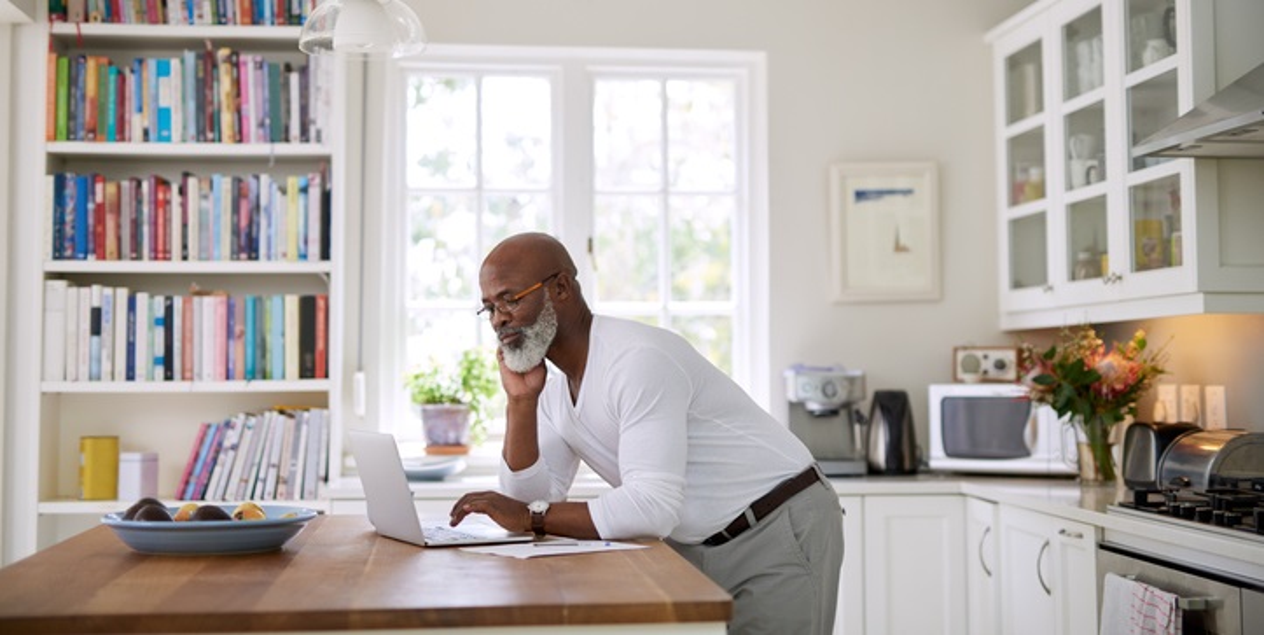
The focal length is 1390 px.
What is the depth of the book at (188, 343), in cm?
439.8
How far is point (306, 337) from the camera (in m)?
4.414
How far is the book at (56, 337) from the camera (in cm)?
435.5
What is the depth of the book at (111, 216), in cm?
439.8
